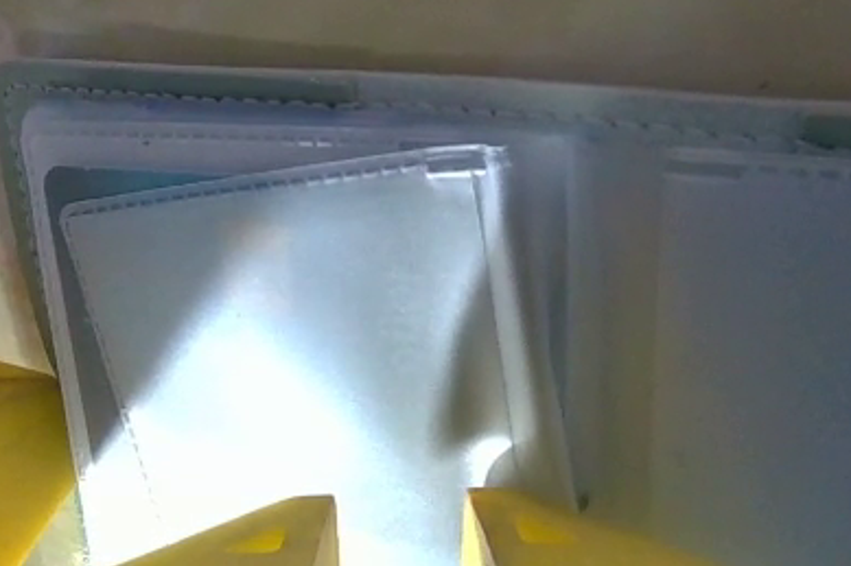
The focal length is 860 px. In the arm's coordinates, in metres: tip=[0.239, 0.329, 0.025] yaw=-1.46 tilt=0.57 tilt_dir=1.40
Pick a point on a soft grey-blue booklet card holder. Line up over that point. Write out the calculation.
Soft grey-blue booklet card holder: at (797, 317)
Where the gripper would land: (444, 487)
Offset right in the picture ≈ 0.035 m
Offset up in the picture ≈ 0.028 m
Picture right, in the arm's axes = (cos(yaw), sin(yaw)) = (cos(-1.46), sin(-1.46)) = (0.111, -0.994)
Picture up, in the arm's axes = (-sin(yaw), cos(yaw)) = (0.994, 0.111)
Move = offset right × picture right + offset up × picture up = 0.035 × (0.111, -0.994) + 0.028 × (0.994, 0.111) = (0.032, -0.032) m
Target = tip + move = (0.239, 0.329) + (0.032, -0.032) = (0.271, 0.297) m
Distance to move = √(0.032² + (-0.032)²) = 0.045 m
Lined up already (within 0.02 m)? 0.045 ≥ 0.02, so no
